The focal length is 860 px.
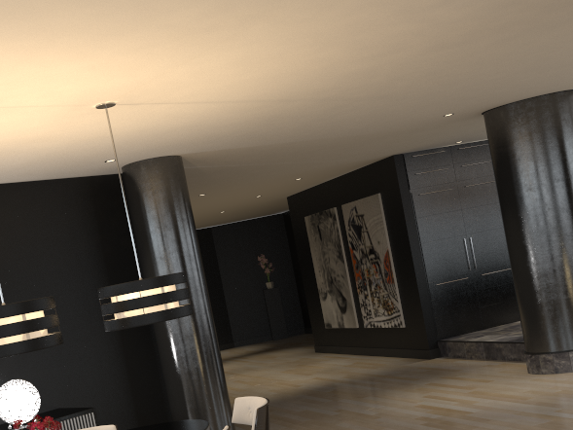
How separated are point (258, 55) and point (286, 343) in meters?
13.2

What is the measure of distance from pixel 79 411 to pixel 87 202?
6.51 ft

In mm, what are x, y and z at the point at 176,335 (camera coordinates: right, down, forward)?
(-965, 1051, 7446)

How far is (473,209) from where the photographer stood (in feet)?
38.9

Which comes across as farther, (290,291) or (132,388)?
(290,291)

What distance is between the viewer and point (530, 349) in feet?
29.2

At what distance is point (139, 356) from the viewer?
25.6 ft

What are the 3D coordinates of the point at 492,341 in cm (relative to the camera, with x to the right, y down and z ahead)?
(245, 152, 1031)

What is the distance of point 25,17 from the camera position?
11.1 feet

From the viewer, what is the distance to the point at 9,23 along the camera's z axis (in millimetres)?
3416

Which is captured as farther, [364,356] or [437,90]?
[364,356]

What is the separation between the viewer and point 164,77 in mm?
4802

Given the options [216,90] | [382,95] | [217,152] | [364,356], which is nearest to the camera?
[216,90]

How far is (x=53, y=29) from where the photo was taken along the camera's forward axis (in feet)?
11.8

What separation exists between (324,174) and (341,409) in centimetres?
429

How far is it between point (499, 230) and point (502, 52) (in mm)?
6144

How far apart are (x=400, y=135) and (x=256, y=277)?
9890 millimetres

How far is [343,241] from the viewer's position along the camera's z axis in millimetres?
13199

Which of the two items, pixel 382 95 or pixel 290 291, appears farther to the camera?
pixel 290 291

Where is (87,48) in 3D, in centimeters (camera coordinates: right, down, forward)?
(-91, -75, 396)

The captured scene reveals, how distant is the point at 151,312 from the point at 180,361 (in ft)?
8.92

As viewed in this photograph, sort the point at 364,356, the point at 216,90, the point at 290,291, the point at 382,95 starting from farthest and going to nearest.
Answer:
the point at 290,291 → the point at 364,356 → the point at 382,95 → the point at 216,90

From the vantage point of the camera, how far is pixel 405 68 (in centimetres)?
599
